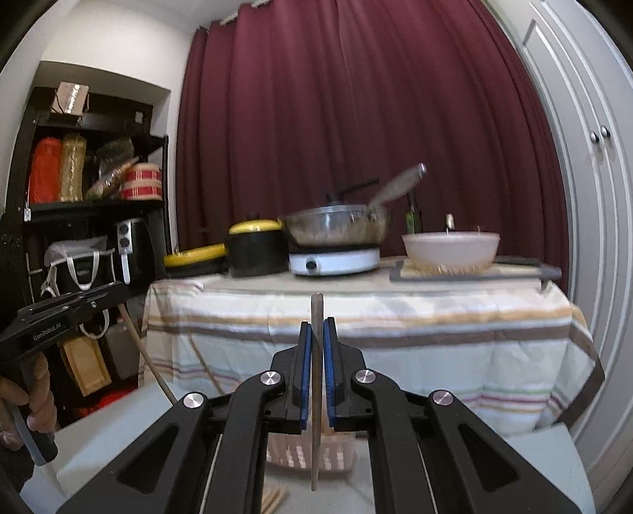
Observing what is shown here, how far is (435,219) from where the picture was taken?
0.847 metres

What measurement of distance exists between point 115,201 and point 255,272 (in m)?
0.722

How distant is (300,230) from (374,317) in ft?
0.937

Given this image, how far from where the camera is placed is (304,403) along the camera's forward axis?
0.231 ft

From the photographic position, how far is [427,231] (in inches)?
33.79

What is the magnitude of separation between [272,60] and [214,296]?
1206mm

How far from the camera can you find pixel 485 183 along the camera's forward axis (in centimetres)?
74.4

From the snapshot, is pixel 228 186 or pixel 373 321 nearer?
pixel 373 321

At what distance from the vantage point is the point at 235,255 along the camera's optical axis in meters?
0.751

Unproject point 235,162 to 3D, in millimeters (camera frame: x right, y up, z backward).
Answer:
(-390, 465, -1102)

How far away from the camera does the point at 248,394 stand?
0.067 metres

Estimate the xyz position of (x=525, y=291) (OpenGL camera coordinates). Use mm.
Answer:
(403, -62, -349)

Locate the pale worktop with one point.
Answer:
(537,460)

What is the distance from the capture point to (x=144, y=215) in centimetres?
103.2

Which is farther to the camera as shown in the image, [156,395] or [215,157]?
[215,157]

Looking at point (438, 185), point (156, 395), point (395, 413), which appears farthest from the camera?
point (438, 185)

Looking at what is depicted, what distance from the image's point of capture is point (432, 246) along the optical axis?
44.8 cm

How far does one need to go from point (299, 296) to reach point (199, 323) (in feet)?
0.991
